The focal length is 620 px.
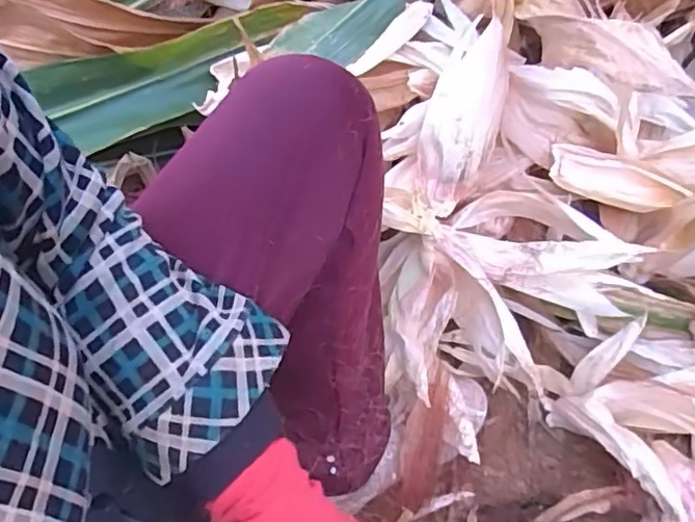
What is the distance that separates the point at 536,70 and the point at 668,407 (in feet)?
1.246

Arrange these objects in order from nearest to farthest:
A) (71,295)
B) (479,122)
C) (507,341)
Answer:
(71,295) < (507,341) < (479,122)

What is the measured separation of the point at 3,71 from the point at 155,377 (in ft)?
0.620

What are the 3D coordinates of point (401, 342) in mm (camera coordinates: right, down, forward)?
(54, 81, 655)

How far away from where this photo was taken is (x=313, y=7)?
697 mm

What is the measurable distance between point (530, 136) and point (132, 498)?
56.8 cm

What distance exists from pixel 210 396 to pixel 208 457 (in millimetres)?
33

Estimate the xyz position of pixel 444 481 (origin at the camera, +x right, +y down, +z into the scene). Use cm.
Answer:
(10.3, 23.5, 70.9)

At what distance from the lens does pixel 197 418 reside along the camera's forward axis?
35.9 cm

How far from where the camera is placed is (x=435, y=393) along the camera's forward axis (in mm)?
645

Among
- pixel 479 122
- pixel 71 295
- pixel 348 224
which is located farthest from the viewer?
pixel 479 122

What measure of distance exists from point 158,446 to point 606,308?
44.7 cm

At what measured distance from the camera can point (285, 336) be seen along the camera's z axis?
414 millimetres

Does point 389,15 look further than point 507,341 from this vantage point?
Yes

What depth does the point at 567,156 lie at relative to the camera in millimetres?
705

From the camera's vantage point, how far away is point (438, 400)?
2.113 ft

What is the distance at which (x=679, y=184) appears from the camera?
726 millimetres

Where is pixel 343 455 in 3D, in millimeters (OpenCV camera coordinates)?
(-5, 173, 585)

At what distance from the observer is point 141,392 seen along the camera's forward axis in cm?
36.8

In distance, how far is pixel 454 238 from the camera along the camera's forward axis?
634 mm

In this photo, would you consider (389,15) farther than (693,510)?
Yes

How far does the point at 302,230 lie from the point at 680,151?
50.7 centimetres

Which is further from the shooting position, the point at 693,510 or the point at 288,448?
the point at 693,510
